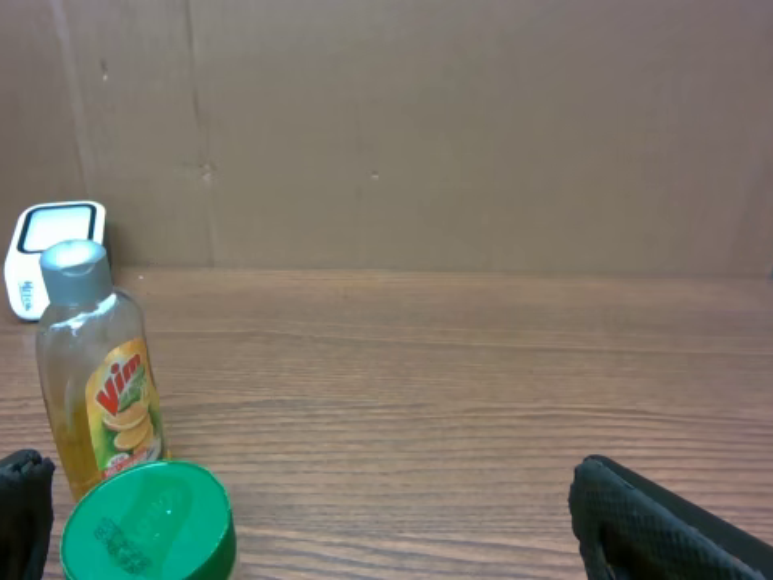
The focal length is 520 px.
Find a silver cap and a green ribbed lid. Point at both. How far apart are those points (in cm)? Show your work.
Silver cap: at (74, 260), depth ≈ 25.1 cm
Green ribbed lid: at (150, 526), depth ≈ 20.6 cm
Offset across the image ≈ 11.9 cm
Depth offset = 25.1 − 20.6 = 4.5 cm
Straight-line distance = √(offset across the image² + depth offset²) = √(11.9² + 4.5²) = 12.7 cm
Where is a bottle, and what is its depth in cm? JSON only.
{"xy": [92, 347], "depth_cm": 26.2}
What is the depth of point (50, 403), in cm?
27.2
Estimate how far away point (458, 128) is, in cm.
55.4
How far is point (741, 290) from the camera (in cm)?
57.7
